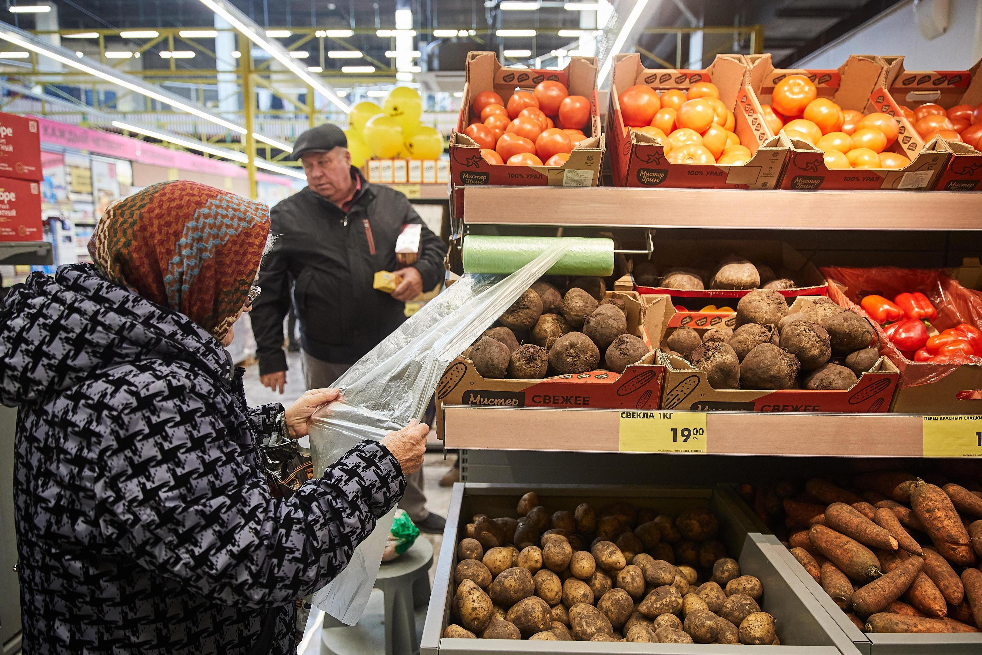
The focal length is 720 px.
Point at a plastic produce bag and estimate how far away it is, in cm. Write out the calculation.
Pixel: (406, 398)
Edges: (309, 601), (557, 239)
Span in the image = √((557 − 309)² + (601 − 239)²) = 439 px
True span ≈ 76.3 cm
Distance from the camera = focal length × true span ÷ span in the image = 720 × 76.3 ÷ 439 = 125.1 cm
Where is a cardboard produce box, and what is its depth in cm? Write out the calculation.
Pixel: (566, 386)
Edges: (436, 408), (656, 358)
Span in the image = √((656 − 436)² + (408 − 358)²) = 226 px
True span ≈ 36.5 cm
Distance from the camera = focal length × true span ÷ span in the image = 720 × 36.5 ÷ 226 = 116.3 cm
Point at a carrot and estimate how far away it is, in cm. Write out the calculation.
Pixel: (846, 553)
Edges: (809, 528), (879, 576)
Span in the image = √((879 − 809)² + (576 − 528)²) = 85 px
True span ≈ 14.7 cm
Distance from the camera = focal length × true span ÷ span in the image = 720 × 14.7 ÷ 85 = 124.5 cm
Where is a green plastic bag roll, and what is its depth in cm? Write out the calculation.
Pixel: (533, 248)
Edges: (462, 252), (612, 256)
Span in the image = √((612 − 462)² + (256 − 252)²) = 150 px
True span ≈ 27.9 cm
Distance from the camera = focal length × true span ÷ span in the image = 720 × 27.9 ÷ 150 = 133.9 cm
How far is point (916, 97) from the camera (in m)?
1.698
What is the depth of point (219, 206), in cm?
97.5
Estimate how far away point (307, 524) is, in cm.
93.5
